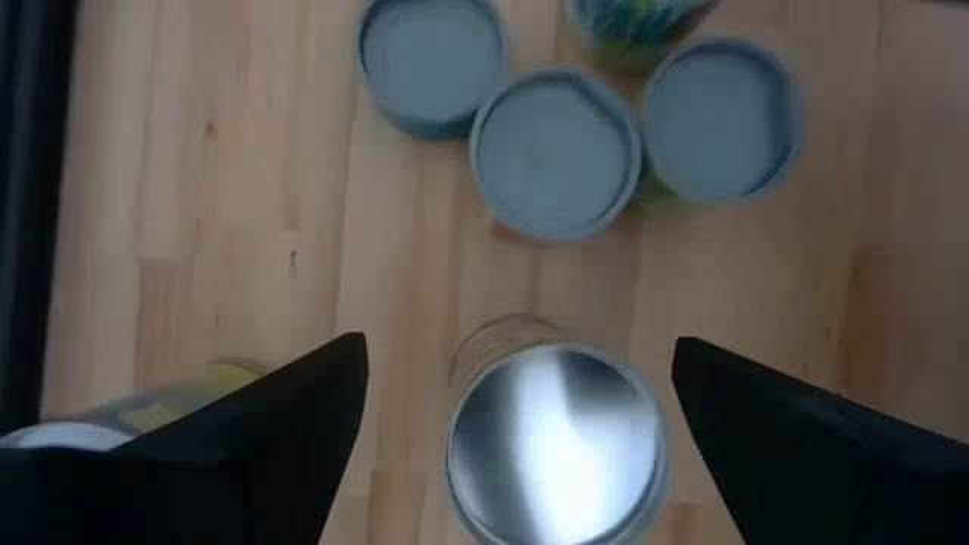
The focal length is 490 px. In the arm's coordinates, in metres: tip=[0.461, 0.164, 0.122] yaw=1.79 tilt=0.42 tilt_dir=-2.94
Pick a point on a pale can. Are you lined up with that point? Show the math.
Pale can: at (556, 441)
Spot straight below the gripper: (524, 353)
Gap right in the picture ≈ 0.010 m
Gap up in the picture ≈ -0.025 m
Picture right, in the arm's axes = (cos(yaw), sin(yaw)) = (cos(1.79), sin(1.79)) = (-0.217, 0.976)
Picture up, in the arm's axes = (-sin(yaw), cos(yaw)) = (-0.976, -0.217)
Move = gap right × picture right + gap up × picture up = 0.010 × (-0.217, 0.976) + (-0.025) × (-0.976, -0.217) = (0.022, 0.015) m
Goal = tip + move = (0.461, 0.164) + (0.022, 0.015) = (0.483, 0.179) m
Distance to move = √(0.022² + 0.015²) = 0.027 m
Lined up (within 0.02 m)? 0.027 ≥ 0.02, so no
